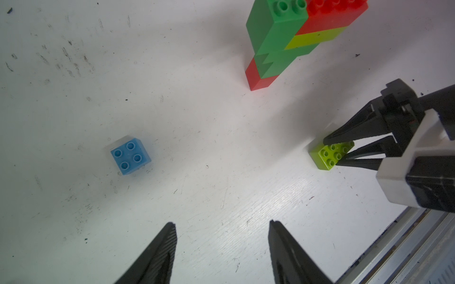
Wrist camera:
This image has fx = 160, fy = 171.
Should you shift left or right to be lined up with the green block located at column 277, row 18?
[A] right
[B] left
[A] right
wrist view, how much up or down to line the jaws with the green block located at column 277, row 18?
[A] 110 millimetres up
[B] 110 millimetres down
[A] 110 millimetres up
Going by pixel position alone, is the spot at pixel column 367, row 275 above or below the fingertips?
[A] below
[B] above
[A] below
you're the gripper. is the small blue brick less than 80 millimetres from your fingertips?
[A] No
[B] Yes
[A] No
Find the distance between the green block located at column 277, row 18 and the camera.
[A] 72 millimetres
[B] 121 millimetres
[B] 121 millimetres
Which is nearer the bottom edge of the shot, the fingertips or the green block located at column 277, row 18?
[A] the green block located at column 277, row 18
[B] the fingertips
[B] the fingertips
